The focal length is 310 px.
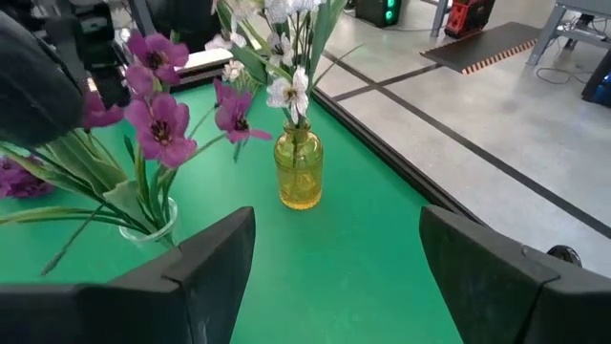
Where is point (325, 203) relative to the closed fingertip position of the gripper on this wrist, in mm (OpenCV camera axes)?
(20, 31, 345)

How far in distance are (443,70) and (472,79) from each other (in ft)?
0.93

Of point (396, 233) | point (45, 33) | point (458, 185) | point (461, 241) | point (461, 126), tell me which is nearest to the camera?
point (461, 241)

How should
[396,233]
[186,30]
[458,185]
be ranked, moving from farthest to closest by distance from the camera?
[458,185], [396,233], [186,30]

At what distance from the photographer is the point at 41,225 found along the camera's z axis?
436 mm

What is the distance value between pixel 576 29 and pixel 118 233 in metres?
3.84

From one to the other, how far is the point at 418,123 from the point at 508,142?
572 millimetres

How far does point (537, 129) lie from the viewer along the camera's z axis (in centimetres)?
208.3

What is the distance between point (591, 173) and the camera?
5.760 ft

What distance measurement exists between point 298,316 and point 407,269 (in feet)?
0.47

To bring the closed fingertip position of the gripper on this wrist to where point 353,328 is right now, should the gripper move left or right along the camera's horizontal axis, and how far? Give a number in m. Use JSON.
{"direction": "right", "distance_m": 0.042}

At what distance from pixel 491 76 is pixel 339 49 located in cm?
147.2

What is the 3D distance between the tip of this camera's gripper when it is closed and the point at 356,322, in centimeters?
26.8

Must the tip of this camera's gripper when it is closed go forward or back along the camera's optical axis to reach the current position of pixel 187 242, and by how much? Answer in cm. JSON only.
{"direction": "back", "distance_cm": 3.2}

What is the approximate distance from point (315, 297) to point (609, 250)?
1.72 metres

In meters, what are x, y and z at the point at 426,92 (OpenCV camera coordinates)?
(1.003, -0.634, 2.538)

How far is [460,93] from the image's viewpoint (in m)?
2.49

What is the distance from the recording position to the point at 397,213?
1.430 feet

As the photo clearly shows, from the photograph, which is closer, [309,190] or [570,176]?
[309,190]

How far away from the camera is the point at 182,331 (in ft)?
0.19

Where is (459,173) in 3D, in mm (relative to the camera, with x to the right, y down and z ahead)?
(904, 24, 1793)

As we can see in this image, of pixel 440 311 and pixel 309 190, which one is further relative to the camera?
pixel 309 190

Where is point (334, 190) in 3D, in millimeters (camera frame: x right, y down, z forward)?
(46, 33, 474)

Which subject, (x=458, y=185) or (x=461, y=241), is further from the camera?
(x=458, y=185)

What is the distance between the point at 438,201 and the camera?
43.8 centimetres

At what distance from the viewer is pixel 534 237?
4.730ft

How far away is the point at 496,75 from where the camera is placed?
104.89 inches
